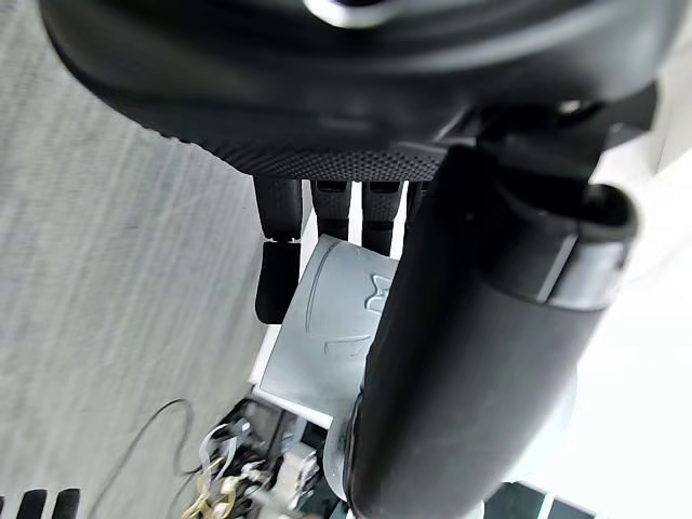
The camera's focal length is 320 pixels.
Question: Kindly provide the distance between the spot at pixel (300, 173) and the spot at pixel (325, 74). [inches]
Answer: 2.1 inches

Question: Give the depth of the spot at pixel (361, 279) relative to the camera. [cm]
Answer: 12.5 centimetres

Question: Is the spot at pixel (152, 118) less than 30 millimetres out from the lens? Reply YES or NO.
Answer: NO

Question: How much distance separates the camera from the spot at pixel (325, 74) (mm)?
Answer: 42 millimetres

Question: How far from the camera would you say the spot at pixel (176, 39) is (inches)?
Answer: 1.6 inches

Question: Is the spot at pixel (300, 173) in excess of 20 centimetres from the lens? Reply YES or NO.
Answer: NO

